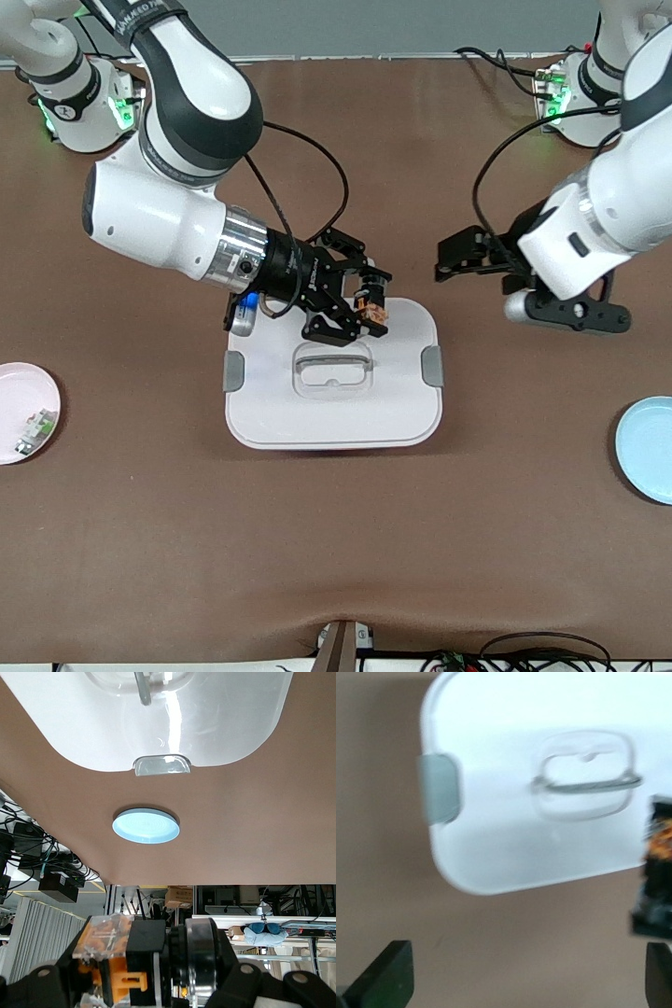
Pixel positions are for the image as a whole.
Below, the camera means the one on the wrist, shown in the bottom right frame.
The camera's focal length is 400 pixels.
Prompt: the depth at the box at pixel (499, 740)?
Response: 378mm from the camera.

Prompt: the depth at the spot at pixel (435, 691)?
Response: 353mm from the camera.

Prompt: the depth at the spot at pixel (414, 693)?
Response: 486mm from the camera.

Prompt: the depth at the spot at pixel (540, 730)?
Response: 387mm from the camera.

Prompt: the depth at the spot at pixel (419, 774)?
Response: 517mm from the camera.

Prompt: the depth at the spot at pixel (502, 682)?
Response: 363mm from the camera.

